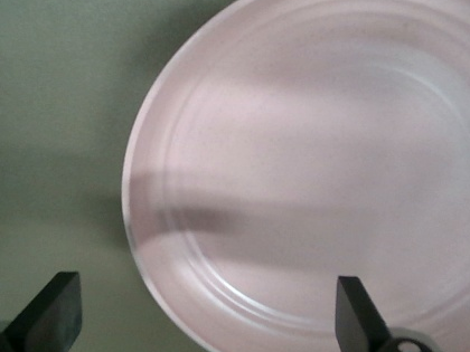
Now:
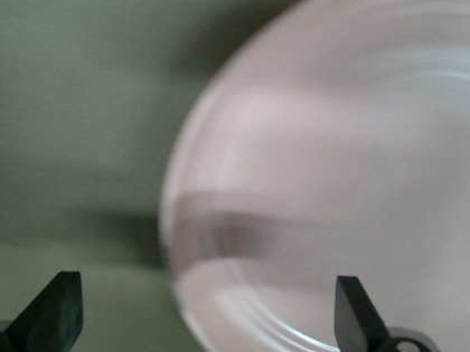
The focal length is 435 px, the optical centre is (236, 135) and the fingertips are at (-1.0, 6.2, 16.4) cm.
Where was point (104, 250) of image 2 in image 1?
[76, 226]
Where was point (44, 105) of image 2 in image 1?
[20, 94]
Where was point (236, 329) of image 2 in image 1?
[193, 295]
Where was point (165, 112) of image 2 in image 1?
[125, 99]
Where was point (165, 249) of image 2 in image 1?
[129, 222]
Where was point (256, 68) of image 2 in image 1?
[202, 59]
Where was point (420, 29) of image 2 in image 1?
[344, 25]
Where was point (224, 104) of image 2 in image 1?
[175, 91]
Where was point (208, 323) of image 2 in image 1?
[168, 290]
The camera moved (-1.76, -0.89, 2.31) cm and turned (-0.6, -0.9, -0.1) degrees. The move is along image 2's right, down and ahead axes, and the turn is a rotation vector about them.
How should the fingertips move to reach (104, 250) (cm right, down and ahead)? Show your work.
Same point in image 1: (76, 226)
Lens distortion: small
Corrected for the turn = (76, 226) rotated by (0.6, 0.9, 0.1) degrees = (84, 220)
Parallax in y = 220 - 250 = -30 px
Pixels from centre = 220 - 135 = 85 px
Depth = (focal length * move down - pixels from centre * move ahead) / parallax = (435 * (-0.89) - 85 * 2.31) / (-30) = (-387.15 - 196.35) / (-30) = -583.5 / (-30) = 19.4 cm
Right of the camera = (x - centre x) * depth / focal length = (104 - 236) * 19.4 / 435 = -5.9 cm
Down from the camera = (y - centre y) * depth / focal length = (250 - 135) * 19.4 / 435 = 5.1 cm
Offset = (right, down, depth) - fingertips = (-5.9, 5.1, 19.4) - (-1.0, 6.2, 16.4) = (-4.9, -1.1, 3.0) cm
Is that point where the fingertips would close? no
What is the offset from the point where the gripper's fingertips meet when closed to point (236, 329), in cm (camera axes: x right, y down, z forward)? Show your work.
Same point in image 1: (193, 295)
Lens distortion: small
Corrected for the turn = (193, 295) rotated by (0.6, 0.9, 0.1) degrees = (200, 290)
Parallax in y = 290 - 329 = -39 px
Pixels from centre = 290 - 135 = 155 px
Depth = (focal length * move down - pixels from centre * move ahead) / parallax = (435 * (-0.89) - 155 * 2.31) / (-39) = (-387.15 - 358.05) / (-39) = -745.2 / (-39) = 19.1 cm
Right of the camera = (x - centre x) * depth / focal length = (236 - 236) * 19.1 / 435 = 0.0 cm
Down from the camera = (y - centre y) * depth / focal length = (329 - 135) * 19.1 / 435 = 8.5 cm
Offset = (right, down, depth) - fingertips = (0.0, 8.5, 19.1) - (-1.0, 6.2, 16.4) = (1.0, 2.3, 2.7) cm
Is that point where the fingertips would close? no
